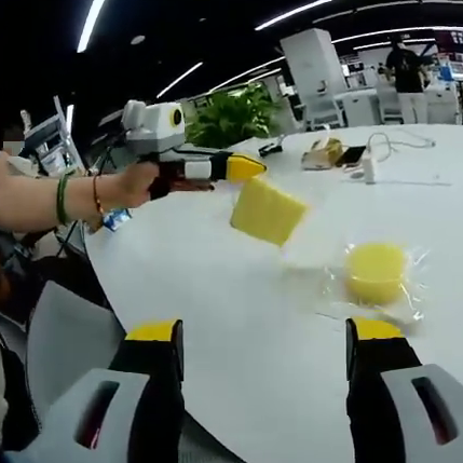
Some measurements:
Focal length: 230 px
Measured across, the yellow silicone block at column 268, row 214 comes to 3.3 inches.
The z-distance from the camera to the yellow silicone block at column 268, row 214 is 11.7 inches.
